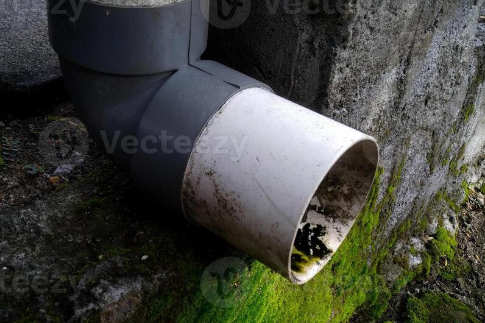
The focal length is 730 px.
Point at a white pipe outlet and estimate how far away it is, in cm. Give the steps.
Position in the image: (279, 181)
Endpoints: (195, 144), (357, 214)
Size in the image = √((357 - 195)² + (214 - 144)²) = 176 px
Actual size ≈ 11.1 cm
Depth = focal length × actual size / size in the image = 730 × 11.1 / 176 = 46.0 cm
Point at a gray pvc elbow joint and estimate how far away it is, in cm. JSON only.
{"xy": [141, 82], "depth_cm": 48.6}
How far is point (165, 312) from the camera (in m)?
0.505
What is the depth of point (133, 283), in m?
0.485
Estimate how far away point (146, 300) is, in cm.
48.9
